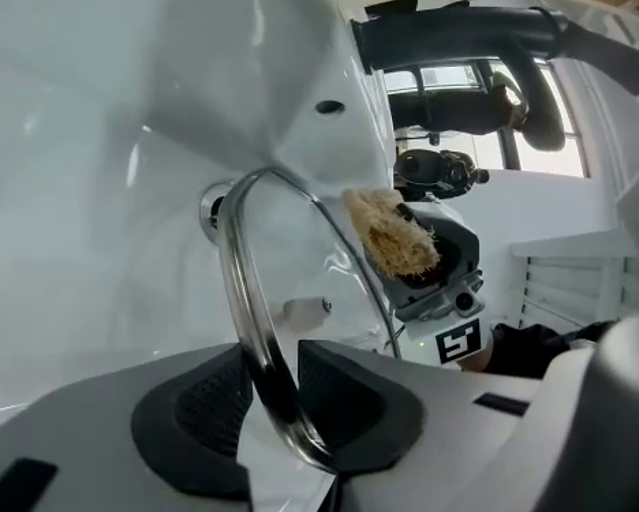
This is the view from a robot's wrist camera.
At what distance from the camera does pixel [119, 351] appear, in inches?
3.4 inches

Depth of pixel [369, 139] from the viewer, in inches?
6.7 inches

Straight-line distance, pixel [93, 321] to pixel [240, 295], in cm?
9.2 centimetres

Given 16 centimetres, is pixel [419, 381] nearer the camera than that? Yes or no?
yes

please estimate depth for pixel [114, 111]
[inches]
2.6 inches

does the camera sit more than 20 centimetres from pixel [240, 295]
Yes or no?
no

